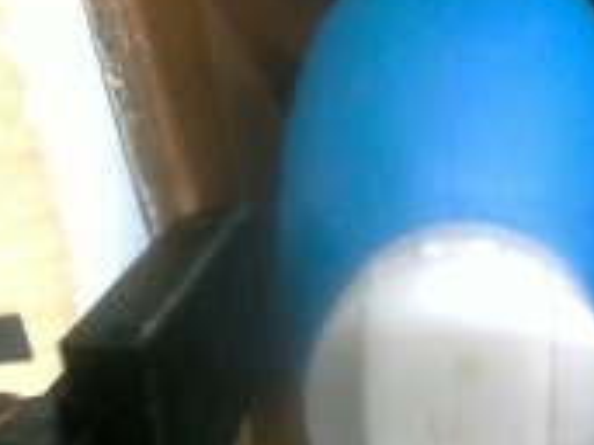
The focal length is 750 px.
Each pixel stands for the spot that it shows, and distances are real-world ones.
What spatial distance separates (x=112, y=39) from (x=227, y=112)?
1.17 inches

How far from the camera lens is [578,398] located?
0.219 feet

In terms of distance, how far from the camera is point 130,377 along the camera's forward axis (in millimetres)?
68

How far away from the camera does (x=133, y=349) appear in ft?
0.222

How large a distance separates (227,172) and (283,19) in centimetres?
5.3

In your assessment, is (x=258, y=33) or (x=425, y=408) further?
(x=258, y=33)

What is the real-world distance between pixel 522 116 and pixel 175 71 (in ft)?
0.182

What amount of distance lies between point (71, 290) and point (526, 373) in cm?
27.5

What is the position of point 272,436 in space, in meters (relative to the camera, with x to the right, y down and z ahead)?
(-0.004, 0.036, 0.129)

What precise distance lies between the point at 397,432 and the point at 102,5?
0.064 m

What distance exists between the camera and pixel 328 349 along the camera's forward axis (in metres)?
0.074

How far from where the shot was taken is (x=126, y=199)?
0.294m

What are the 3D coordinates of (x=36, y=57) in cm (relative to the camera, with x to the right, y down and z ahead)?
(-9.2, -5.9, 28.8)

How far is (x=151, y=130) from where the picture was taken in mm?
104

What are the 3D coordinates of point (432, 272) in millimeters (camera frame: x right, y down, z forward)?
(13, 5, 69)

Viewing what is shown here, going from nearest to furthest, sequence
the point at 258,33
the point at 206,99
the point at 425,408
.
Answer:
the point at 425,408
the point at 206,99
the point at 258,33

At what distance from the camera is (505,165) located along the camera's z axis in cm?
6.9

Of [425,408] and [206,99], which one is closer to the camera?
[425,408]

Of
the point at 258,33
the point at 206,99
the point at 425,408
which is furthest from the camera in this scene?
the point at 258,33

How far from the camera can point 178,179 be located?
10.5 cm

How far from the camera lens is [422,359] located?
0.068 meters
